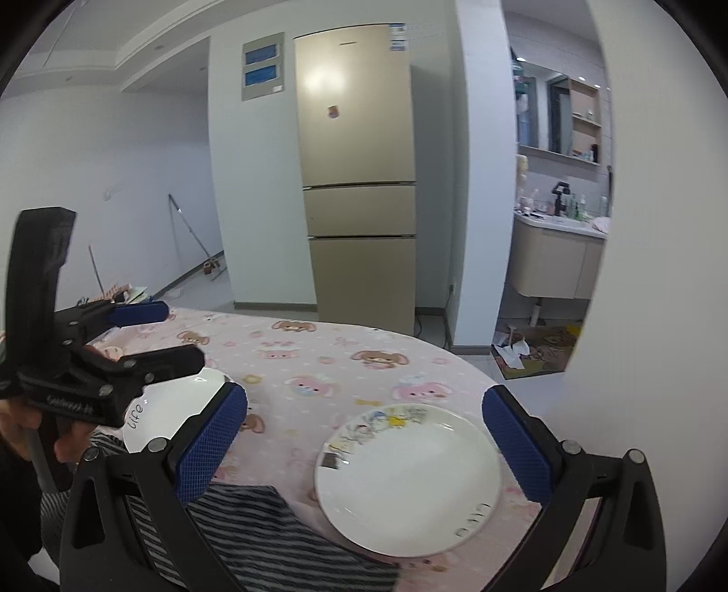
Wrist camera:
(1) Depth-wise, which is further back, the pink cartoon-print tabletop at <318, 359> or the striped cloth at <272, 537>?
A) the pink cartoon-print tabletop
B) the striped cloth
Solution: A
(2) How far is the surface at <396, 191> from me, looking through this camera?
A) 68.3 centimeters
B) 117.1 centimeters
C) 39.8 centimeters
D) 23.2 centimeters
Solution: B
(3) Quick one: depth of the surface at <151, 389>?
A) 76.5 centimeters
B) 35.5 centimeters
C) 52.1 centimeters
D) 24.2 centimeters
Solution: B
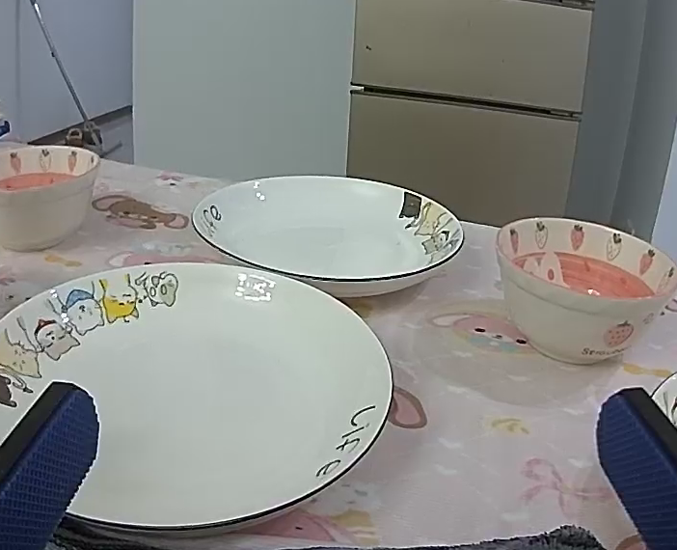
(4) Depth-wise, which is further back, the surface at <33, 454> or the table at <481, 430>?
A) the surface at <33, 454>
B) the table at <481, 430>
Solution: B
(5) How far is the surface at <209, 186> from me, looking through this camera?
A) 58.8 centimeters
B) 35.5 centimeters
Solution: A
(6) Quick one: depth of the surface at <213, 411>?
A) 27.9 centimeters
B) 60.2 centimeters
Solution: A
